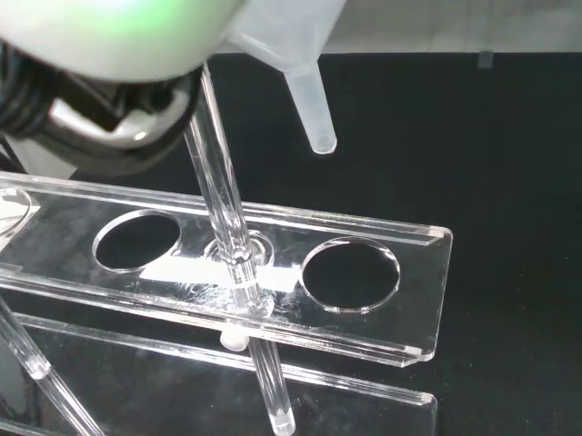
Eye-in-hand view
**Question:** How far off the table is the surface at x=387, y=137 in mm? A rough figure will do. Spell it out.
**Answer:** Zero millimetres

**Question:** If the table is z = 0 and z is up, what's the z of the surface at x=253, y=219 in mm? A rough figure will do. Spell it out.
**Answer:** One hundred eighty-one millimetres

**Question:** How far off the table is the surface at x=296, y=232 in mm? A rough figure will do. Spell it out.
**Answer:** One hundred seventy-nine millimetres

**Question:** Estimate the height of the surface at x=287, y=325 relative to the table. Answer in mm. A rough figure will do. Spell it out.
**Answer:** One hundred seventy-five millimetres

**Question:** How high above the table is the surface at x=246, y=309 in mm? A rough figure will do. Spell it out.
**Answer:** One hundred seventy-six millimetres

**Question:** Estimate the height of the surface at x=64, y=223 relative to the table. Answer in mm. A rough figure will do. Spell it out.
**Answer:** One hundred seventy-nine millimetres

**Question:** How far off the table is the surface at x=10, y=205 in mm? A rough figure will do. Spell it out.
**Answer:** One hundred eighty-two millimetres

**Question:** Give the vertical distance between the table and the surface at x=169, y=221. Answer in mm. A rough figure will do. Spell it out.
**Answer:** One hundred seventy-seven millimetres

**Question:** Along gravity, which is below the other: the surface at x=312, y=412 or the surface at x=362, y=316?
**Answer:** The surface at x=312, y=412

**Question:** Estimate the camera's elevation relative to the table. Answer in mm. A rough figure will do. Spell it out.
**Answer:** Three hundred sixty-seven millimetres

